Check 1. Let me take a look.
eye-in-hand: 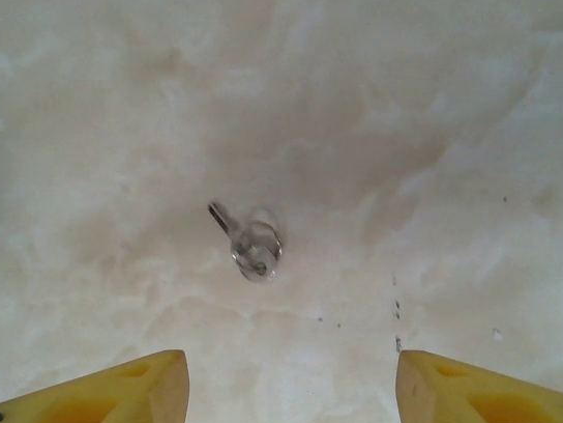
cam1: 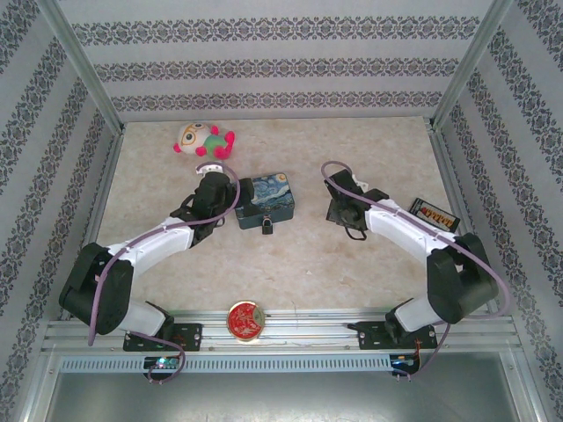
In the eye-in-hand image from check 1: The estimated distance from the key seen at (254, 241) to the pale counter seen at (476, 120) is 10.5 centimeters.
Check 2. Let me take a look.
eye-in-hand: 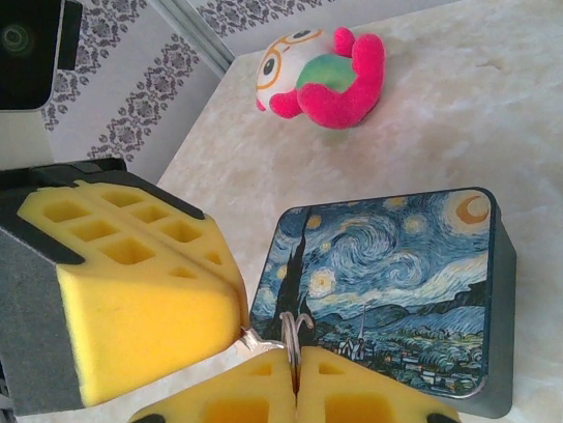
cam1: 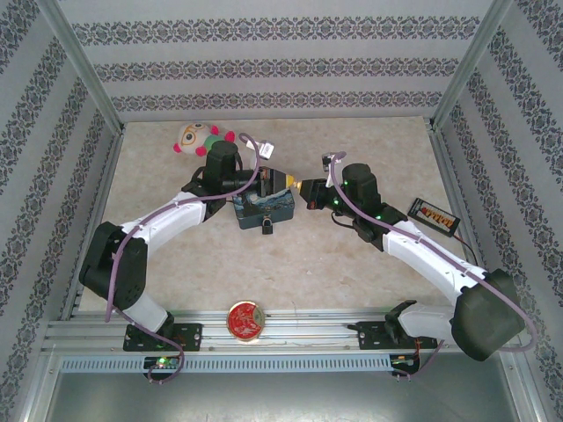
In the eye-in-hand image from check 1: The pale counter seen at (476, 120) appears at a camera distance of 16.5 centimeters.
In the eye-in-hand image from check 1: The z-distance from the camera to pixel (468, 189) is 16.4 centimeters.
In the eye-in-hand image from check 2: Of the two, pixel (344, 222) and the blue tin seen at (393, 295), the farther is pixel (344, 222).
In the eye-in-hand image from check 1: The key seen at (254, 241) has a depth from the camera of 17.2 centimeters.
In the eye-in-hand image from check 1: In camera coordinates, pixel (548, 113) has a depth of 16.2 centimeters.
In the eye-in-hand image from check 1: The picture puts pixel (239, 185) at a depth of 17.3 centimeters.
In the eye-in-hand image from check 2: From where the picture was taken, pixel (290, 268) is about 31.6 centimeters away.
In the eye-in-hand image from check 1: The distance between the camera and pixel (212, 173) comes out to 17.5 centimeters.
